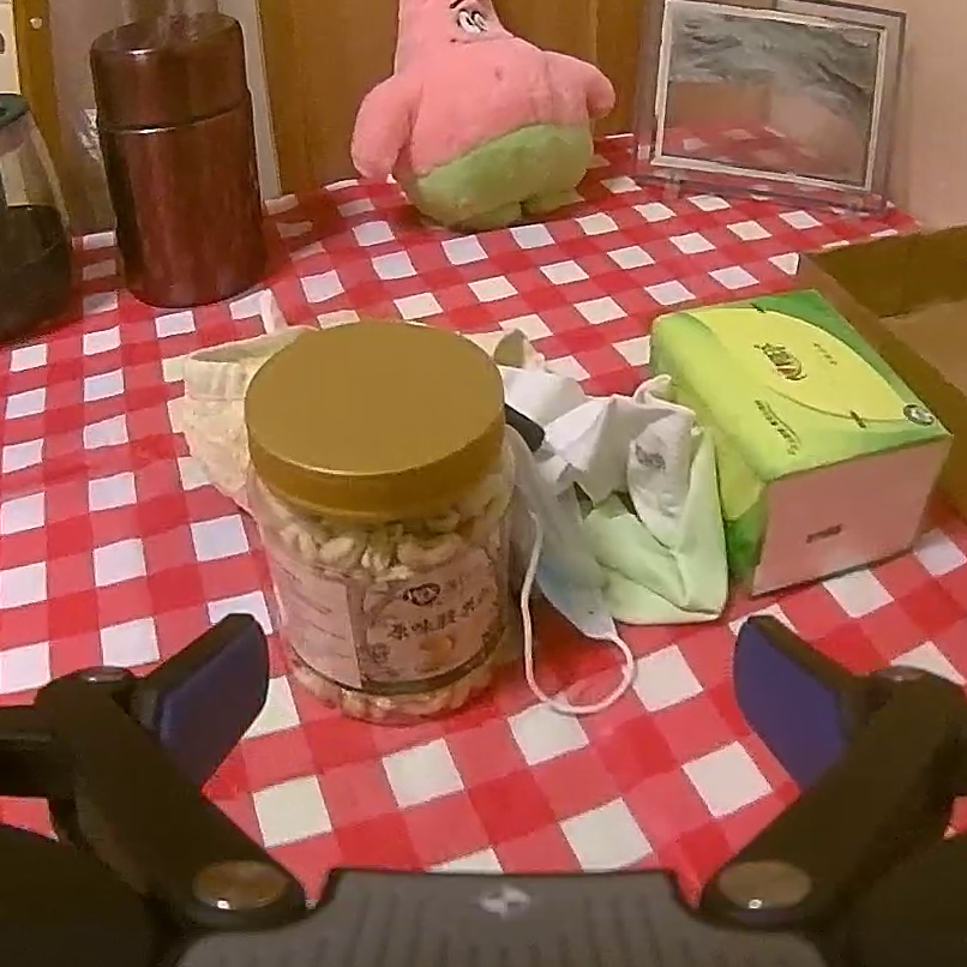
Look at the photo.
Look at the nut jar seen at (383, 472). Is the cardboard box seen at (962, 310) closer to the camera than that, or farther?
farther
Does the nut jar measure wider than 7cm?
yes
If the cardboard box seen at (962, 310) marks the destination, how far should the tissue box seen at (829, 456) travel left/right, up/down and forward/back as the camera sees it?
right by 19.9cm, then up by 9.3cm, then forward by 23.6cm
